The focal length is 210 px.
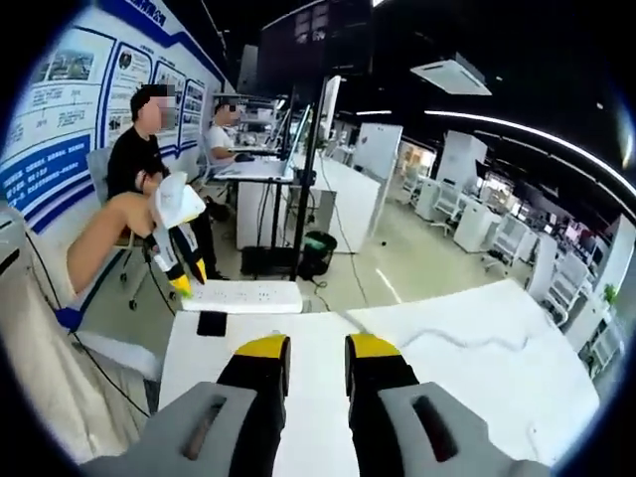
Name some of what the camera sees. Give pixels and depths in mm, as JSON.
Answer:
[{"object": "dark pole", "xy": [309, 149], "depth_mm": 774}, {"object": "strip", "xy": [243, 295], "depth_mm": 360}]

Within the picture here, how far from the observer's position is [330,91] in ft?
8.02

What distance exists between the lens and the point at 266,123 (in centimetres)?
382.4

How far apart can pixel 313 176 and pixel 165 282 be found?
4.356 ft

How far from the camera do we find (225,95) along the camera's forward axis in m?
3.48

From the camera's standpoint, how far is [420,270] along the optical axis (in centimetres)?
205.2

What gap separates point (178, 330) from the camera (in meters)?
0.27

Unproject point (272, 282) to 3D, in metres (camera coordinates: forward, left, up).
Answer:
(0.414, 0.090, -0.083)

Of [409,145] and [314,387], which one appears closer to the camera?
[314,387]

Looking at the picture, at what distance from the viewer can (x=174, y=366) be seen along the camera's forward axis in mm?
211

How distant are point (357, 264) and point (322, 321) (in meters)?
1.63

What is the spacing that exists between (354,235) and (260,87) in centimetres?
151.6

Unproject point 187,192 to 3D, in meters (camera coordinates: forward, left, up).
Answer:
(0.264, 0.194, 0.074)

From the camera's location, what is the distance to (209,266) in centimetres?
129.4

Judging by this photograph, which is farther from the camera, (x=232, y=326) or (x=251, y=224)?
(x=251, y=224)

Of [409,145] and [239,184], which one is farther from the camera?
[409,145]

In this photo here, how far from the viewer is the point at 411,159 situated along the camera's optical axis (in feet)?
15.86

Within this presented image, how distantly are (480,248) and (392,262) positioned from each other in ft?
7.30
